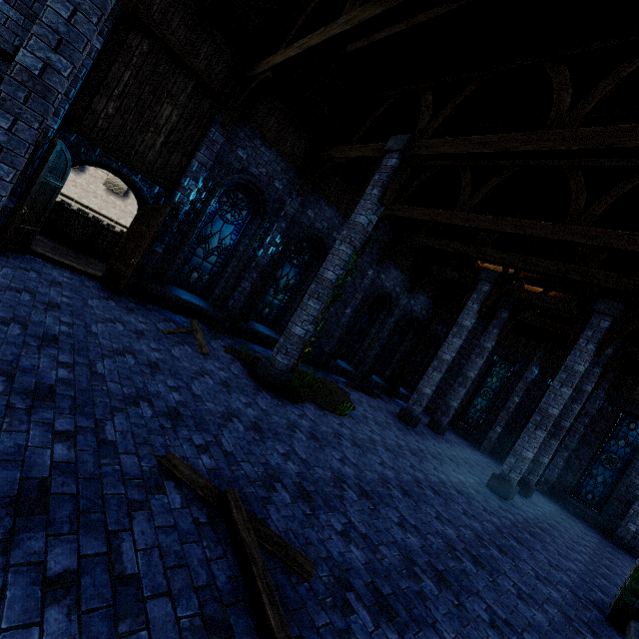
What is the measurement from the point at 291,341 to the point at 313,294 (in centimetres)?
131

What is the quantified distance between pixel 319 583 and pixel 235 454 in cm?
187

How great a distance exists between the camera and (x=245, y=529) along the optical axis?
2986 mm

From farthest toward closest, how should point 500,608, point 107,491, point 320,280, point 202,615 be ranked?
1. point 320,280
2. point 500,608
3. point 107,491
4. point 202,615

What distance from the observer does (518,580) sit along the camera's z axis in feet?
17.9

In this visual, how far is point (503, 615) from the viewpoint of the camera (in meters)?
4.26

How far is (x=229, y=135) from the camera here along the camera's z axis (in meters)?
8.94

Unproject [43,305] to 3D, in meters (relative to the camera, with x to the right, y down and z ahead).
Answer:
(-4.76, -0.25, 5.50)

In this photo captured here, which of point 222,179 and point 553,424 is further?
point 553,424

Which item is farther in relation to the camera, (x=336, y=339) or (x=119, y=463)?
(x=336, y=339)

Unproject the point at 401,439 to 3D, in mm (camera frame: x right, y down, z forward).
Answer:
(2679, 3913, 10391)

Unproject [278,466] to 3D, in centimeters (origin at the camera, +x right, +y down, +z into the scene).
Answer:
(-61, 216, 470)

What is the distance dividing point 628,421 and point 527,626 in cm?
1589

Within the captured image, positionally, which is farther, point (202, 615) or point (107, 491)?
point (107, 491)

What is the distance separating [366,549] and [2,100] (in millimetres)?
7229

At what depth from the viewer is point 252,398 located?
21.8ft

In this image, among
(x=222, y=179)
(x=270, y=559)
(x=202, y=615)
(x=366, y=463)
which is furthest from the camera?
(x=222, y=179)

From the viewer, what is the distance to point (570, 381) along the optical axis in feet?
34.0

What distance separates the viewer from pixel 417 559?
14.4 ft

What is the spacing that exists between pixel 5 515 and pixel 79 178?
2832 centimetres

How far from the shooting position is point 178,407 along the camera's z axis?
15.5 ft

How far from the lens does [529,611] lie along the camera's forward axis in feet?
15.5

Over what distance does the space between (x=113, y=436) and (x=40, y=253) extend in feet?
23.2
